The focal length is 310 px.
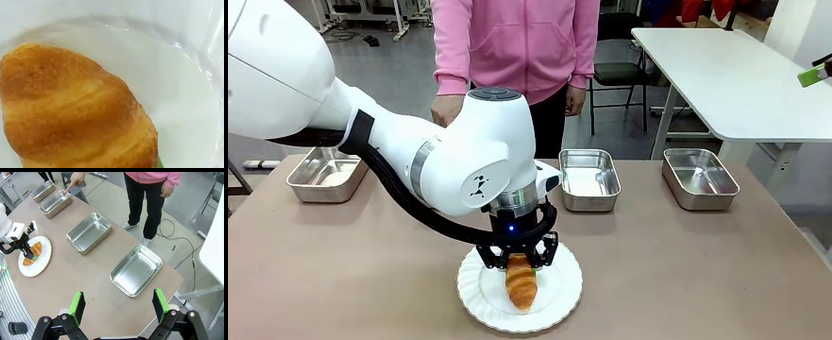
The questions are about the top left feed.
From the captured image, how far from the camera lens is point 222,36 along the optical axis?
0.423 feet

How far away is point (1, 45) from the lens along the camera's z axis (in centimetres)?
11.6

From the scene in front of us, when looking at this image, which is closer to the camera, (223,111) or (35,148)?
(35,148)

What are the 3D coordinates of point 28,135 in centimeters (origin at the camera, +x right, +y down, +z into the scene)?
(-2.8, 1.7, 10.0)

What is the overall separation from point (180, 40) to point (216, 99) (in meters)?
0.038

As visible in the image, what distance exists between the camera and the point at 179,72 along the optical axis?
13.6 cm

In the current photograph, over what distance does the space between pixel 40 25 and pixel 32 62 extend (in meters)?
0.023

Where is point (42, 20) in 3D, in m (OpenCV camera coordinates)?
(-0.026, -0.024, 0.115)

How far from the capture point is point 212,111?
5.87 inches

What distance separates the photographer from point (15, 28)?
114 millimetres

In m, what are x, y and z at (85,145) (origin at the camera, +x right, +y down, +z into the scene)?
(-0.009, 0.020, 0.101)

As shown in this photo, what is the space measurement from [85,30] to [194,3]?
0.148ft

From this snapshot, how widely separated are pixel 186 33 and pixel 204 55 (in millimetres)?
14

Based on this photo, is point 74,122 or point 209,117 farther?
point 209,117

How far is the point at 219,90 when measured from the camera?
143 millimetres

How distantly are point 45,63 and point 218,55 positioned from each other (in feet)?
0.254

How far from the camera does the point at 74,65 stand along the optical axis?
0.103 metres

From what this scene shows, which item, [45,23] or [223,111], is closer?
[45,23]

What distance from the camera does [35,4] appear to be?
0.111m

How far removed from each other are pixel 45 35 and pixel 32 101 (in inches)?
1.23

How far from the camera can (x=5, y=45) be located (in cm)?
11.7
